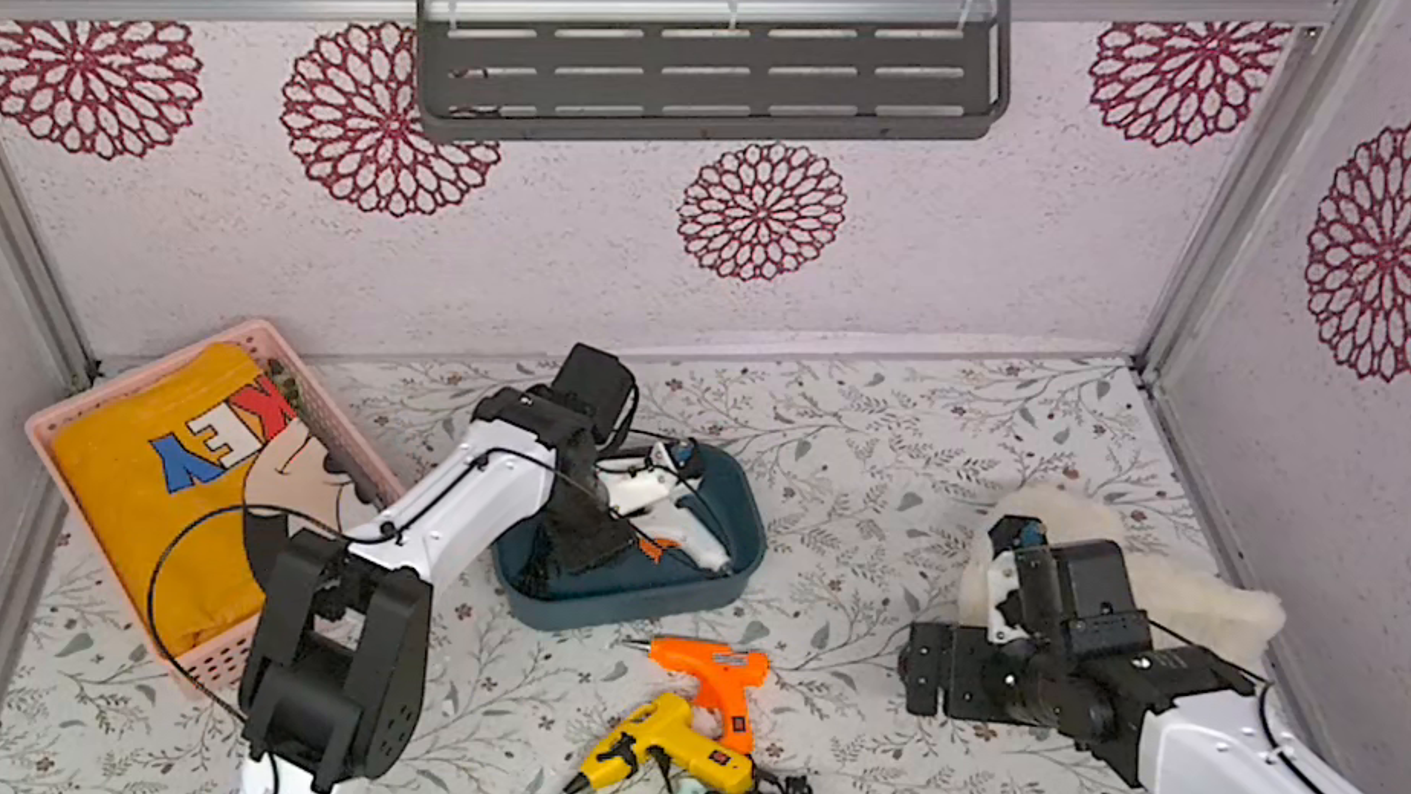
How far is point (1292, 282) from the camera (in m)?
1.07
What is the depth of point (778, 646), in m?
1.02
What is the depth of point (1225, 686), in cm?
61.0
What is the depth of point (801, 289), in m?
1.23
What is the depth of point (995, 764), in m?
0.95
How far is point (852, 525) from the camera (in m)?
1.11
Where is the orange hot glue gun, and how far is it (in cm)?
(723, 675), 97.9 cm
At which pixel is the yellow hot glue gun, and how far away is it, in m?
(662, 728), 0.940 m
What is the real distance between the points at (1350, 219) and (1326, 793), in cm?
68.1
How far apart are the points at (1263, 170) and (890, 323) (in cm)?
37.3
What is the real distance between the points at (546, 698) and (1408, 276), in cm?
78.9
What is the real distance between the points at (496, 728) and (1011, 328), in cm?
73.5
